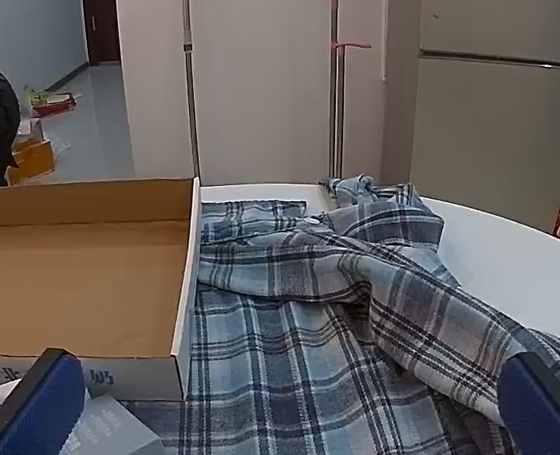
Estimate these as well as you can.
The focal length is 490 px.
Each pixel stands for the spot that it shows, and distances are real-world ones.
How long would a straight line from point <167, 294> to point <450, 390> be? 19.8 cm
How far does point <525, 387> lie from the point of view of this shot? 8.7 cm
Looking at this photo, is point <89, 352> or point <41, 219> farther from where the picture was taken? point <41, 219>
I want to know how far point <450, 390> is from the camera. 22.8 cm
